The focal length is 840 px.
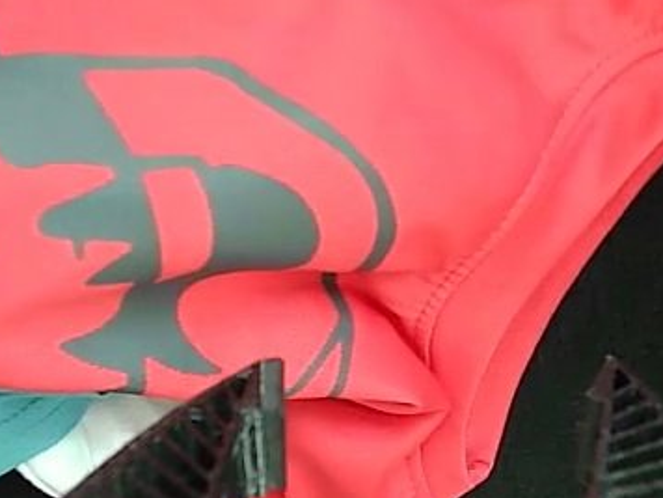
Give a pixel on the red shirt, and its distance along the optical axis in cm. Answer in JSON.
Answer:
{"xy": [241, 21], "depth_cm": 16.2}

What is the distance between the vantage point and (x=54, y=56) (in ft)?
0.494

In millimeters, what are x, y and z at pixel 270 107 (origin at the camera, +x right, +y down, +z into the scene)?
(-11, -27, 161)

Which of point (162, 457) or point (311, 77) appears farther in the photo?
point (311, 77)

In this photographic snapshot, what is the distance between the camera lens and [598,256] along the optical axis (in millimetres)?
260

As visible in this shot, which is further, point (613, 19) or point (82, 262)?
point (613, 19)

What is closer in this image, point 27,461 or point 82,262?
point 82,262

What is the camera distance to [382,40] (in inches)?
6.81

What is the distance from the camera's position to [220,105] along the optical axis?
0.519 feet

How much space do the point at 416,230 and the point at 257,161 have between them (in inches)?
1.58

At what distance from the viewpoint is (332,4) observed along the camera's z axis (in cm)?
16.9

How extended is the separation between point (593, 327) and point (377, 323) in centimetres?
9.1

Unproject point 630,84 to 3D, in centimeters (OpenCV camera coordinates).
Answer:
(7.3, -4.0, 20.7)

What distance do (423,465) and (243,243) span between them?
0.111 metres

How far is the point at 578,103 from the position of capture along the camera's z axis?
0.201 meters

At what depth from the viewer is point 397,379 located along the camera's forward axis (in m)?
0.206

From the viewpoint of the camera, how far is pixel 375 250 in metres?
0.180

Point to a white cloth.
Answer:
[101,452]

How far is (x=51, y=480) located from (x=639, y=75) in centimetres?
19.3
